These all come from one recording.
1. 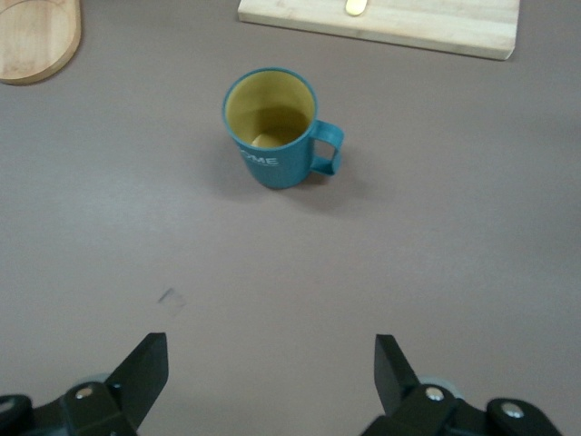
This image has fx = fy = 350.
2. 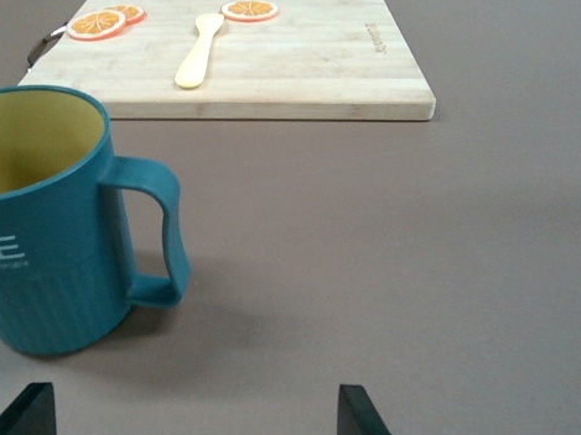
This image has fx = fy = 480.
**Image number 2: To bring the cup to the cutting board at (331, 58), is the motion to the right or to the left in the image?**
Right.

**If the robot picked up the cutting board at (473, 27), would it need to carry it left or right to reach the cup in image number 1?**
Left.

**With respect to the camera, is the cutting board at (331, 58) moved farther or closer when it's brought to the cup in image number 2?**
Closer.

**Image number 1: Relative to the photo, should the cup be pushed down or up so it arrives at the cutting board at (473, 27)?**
Up.

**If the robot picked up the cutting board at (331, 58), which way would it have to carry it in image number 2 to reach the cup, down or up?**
Down.

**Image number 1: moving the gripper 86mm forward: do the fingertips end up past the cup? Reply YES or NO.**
NO.

